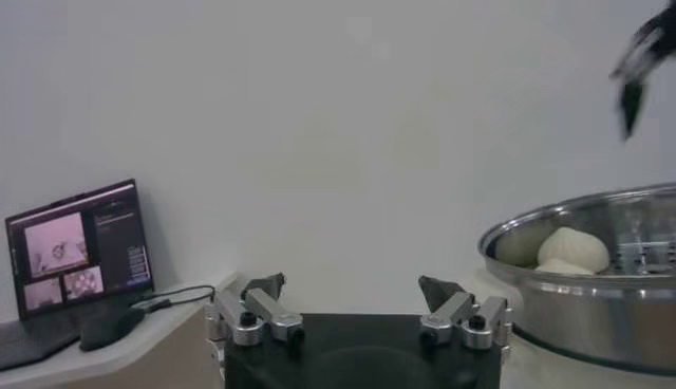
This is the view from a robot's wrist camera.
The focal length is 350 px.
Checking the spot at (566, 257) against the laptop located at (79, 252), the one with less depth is the spot at (566, 257).
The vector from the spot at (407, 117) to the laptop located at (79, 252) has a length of 80.5 centimeters.
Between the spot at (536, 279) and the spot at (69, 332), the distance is 71.2 centimeters.
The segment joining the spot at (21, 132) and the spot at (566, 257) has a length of 116.9 centimeters.
